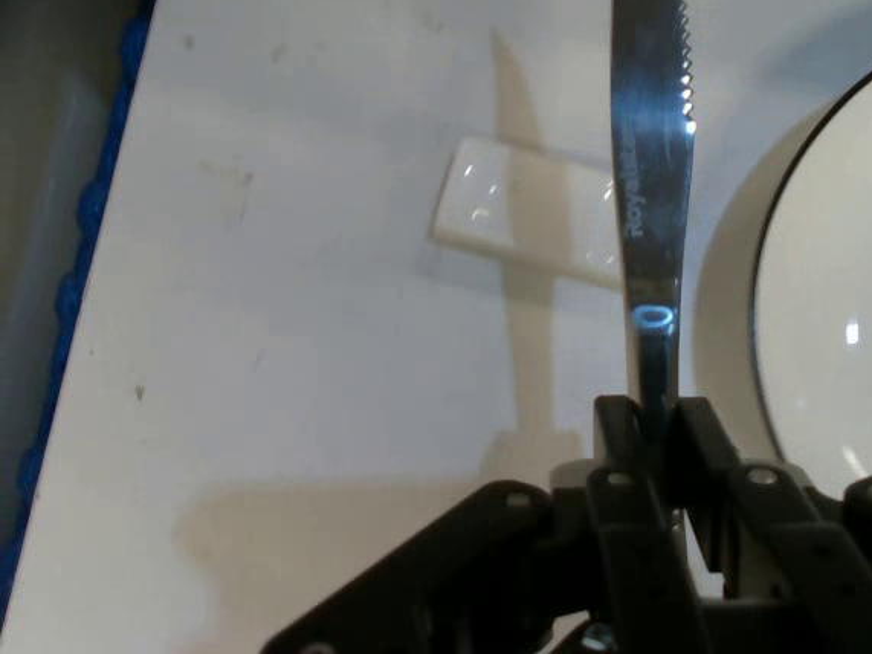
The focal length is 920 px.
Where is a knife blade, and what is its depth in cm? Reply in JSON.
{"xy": [652, 127], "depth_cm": 15.9}
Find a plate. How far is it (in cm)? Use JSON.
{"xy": [866, 263], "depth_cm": 27.2}
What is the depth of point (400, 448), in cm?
28.5
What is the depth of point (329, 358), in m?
0.290
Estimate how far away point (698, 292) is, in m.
0.284
